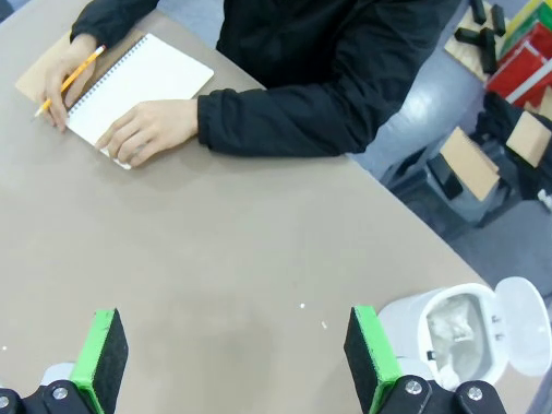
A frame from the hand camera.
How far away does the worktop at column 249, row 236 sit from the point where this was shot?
about 53.5 cm
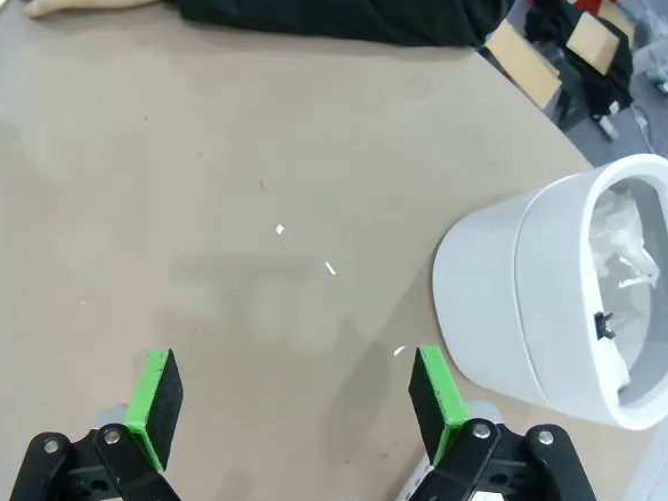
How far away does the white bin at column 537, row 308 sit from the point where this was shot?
about 16.9 cm
